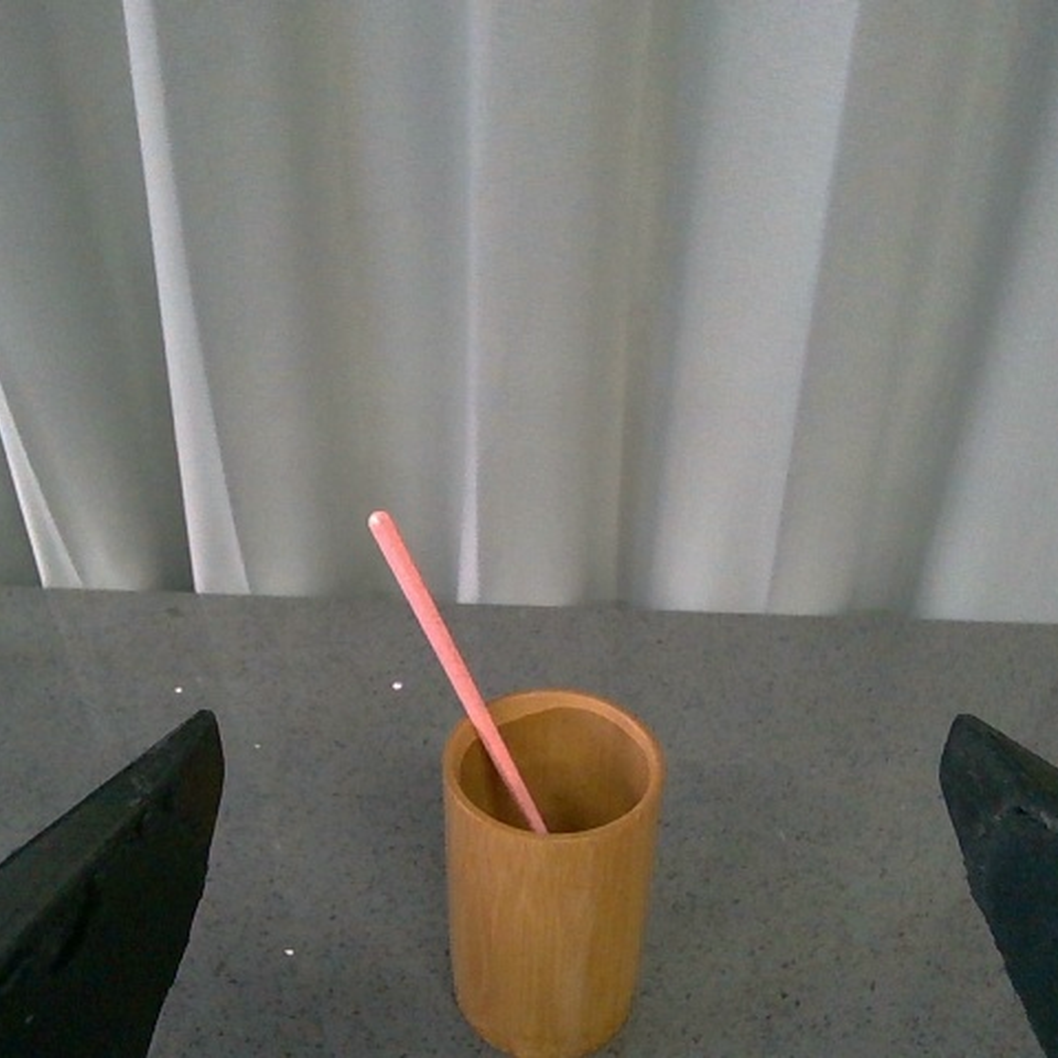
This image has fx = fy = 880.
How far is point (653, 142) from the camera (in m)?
0.505
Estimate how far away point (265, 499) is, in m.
0.616
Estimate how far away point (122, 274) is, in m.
0.577
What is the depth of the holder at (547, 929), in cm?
32.5
